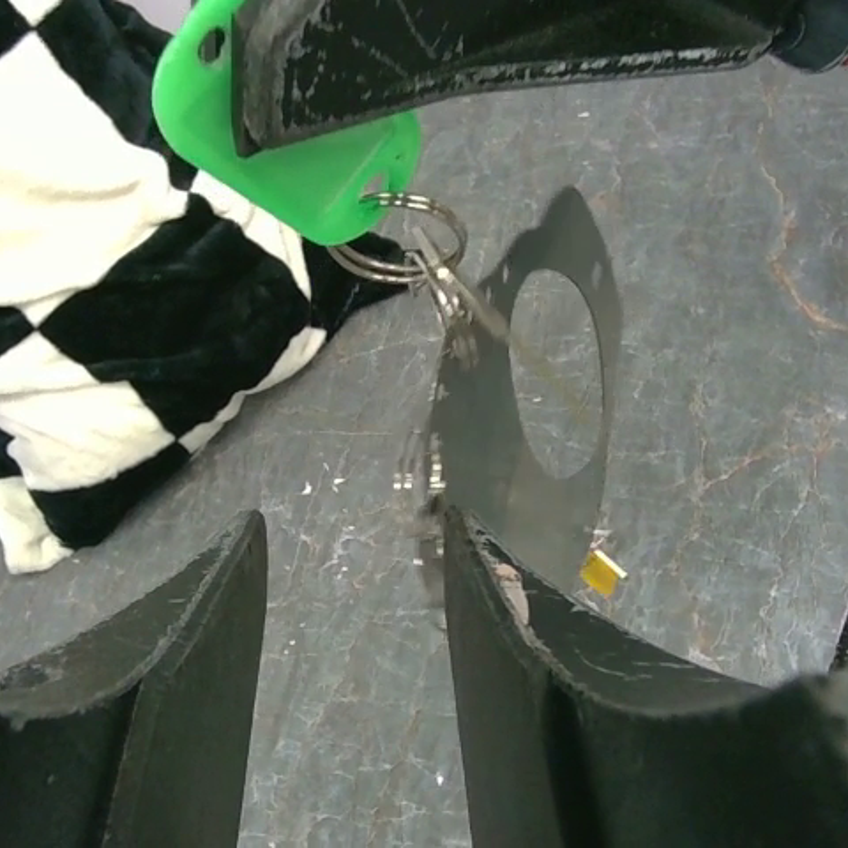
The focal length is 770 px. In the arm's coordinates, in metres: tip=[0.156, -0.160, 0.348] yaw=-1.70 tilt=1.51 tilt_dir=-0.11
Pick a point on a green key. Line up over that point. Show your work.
Green key: pixel (318, 184)
Going straight down, the gripper lands at: (558, 808)
Error right in the picture ≈ 0.020 m (as if seen from straight overhead; perspective puts the point's pixel left of the landing spot)
Error up in the picture ≈ 0.011 m
Picture right, in the arm's axes = (cos(yaw), sin(yaw)) = (cos(-1.70), sin(-1.70)) = (-0.129, -0.992)
Picture up, in the arm's axes = (-sin(yaw), cos(yaw)) = (0.992, -0.129)
Move = error right × picture right + error up × picture up = 0.020 × (-0.129, -0.992) + 0.011 × (0.992, -0.129) = (0.008, -0.021) m
Goal = tip + move = (0.156, -0.160) + (0.008, -0.021) = (0.164, -0.181) m
Distance to move = √(0.008² + (-0.021)²) = 0.022 m
Lined up already (within 0.02 m)? 0.022 ≥ 0.02, so no
